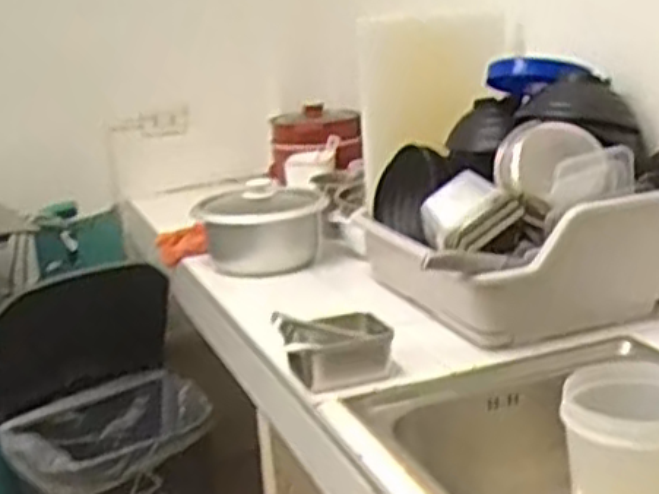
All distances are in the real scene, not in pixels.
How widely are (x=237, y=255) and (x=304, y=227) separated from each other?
0.448 ft

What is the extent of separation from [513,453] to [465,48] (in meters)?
0.644

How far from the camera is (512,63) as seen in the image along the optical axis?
1371mm

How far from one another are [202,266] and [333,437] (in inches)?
23.57

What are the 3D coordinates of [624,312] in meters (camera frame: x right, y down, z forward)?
(0.403, 0.089, 1.254)

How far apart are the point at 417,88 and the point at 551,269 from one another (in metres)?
0.399

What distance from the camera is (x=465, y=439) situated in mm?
1133

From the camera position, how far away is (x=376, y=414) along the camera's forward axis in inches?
42.92

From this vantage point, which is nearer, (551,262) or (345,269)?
(551,262)

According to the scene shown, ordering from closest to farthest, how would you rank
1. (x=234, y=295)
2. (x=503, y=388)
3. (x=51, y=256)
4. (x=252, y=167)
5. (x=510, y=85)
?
(x=503, y=388)
(x=510, y=85)
(x=234, y=295)
(x=51, y=256)
(x=252, y=167)

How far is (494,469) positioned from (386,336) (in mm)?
214

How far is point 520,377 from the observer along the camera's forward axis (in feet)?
3.791

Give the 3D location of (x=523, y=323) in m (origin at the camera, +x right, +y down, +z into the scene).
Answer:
(0.256, 0.101, 1.203)

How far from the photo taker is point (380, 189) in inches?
55.57

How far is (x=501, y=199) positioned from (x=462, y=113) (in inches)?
12.12

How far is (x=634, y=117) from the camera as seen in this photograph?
4.223 feet

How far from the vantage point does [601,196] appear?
3.895ft

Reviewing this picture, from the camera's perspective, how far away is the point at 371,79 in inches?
55.11

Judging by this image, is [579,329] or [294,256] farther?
[294,256]

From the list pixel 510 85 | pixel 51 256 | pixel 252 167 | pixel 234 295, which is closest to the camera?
pixel 510 85

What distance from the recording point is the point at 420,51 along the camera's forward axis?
1.410 metres

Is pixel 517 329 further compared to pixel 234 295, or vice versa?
pixel 234 295

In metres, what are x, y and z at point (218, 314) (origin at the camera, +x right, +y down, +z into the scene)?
(-0.184, 0.112, 1.485)
